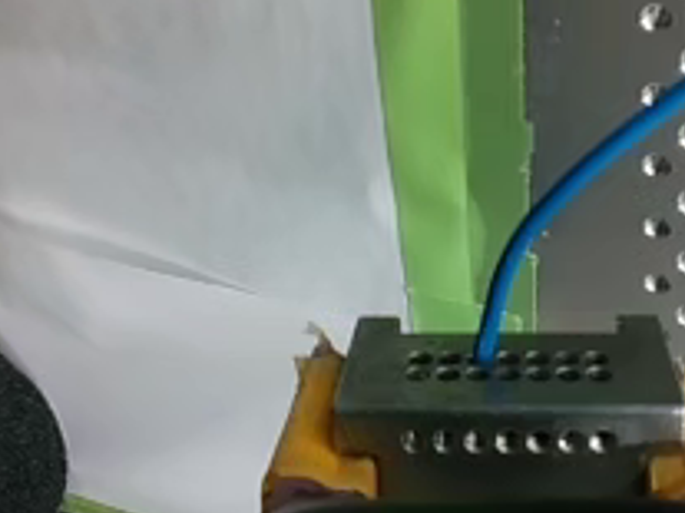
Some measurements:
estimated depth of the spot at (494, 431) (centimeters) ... 12.1
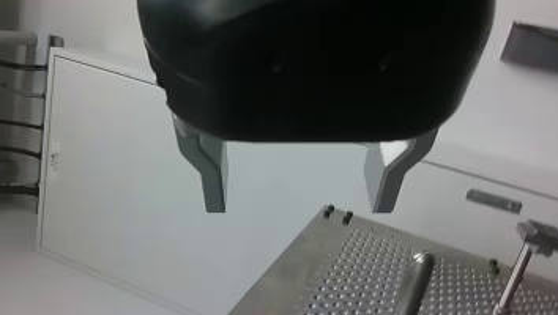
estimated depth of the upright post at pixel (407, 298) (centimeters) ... 24.9
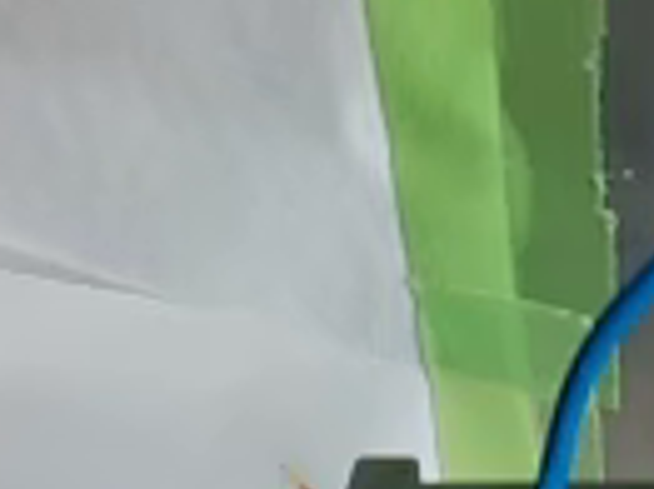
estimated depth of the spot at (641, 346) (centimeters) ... 28.4
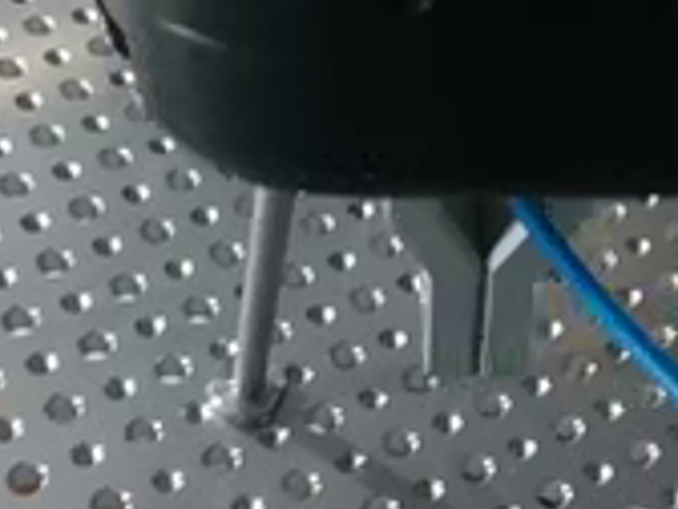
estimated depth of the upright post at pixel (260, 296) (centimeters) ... 27.2
